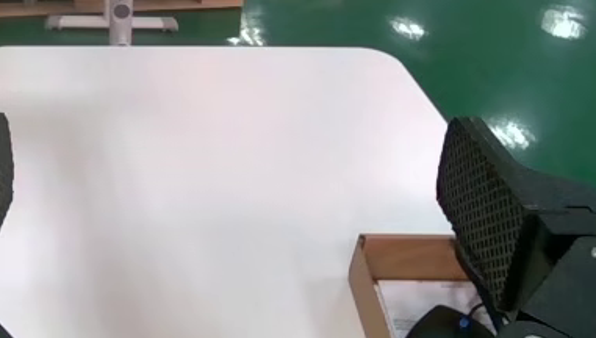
farther object (point column 582, row 113 | point column 86, row 199) - point column 582, row 113
closer to camera (point column 24, row 230 vs point column 283, row 100) - point column 24, row 230
point column 288, row 244 distance from lens - 63.4 centimeters
more remote of point column 430, row 208 and point column 133, row 83 - point column 133, row 83
spatial distance point column 430, row 208 to point column 582, row 113 - 178.8 centimeters
